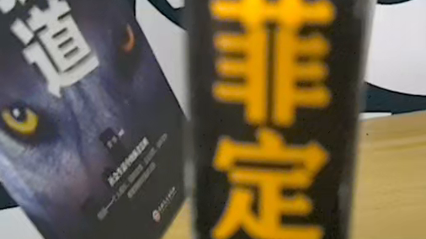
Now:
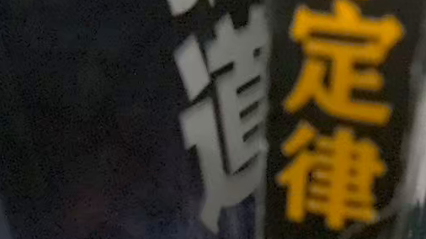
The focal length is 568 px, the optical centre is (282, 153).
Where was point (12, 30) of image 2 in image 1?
out of view
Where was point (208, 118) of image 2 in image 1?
[36, 49]
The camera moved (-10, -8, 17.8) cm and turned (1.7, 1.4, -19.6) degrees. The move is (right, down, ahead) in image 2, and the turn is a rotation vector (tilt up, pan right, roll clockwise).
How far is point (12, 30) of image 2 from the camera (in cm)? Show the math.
In image 1: out of view, so can't triangulate
Estimated depth: about 8.1 cm
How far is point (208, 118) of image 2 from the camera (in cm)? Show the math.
In image 1: (36, 49)
Lens distortion: small, but non-square pixels can throw off triangulation
Estimated depth: about 13.0 cm
